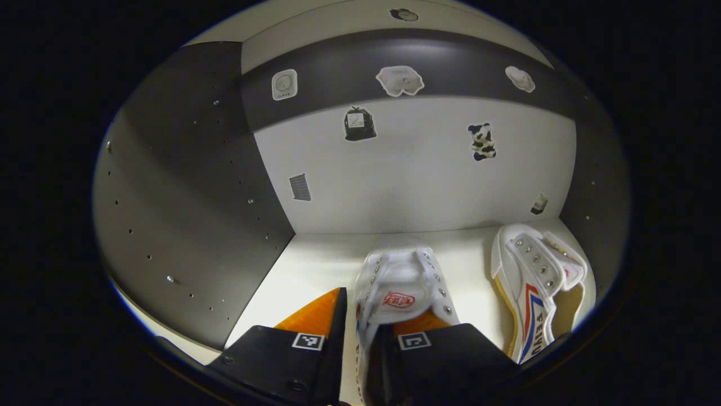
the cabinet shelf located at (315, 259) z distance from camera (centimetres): 24.5
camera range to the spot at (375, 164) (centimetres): 20.5
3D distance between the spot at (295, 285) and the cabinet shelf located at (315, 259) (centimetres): 5.4
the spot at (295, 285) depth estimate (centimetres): 20.5
